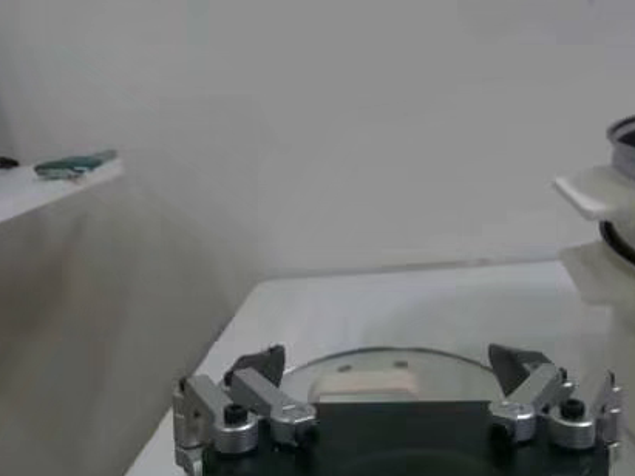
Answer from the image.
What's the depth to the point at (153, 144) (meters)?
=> 0.726 m
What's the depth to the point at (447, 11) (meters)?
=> 0.594 m
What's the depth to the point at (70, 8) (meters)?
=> 0.684 m
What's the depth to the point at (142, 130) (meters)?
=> 0.722 m
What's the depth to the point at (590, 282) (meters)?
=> 0.324 m
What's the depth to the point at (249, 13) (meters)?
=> 0.641 m
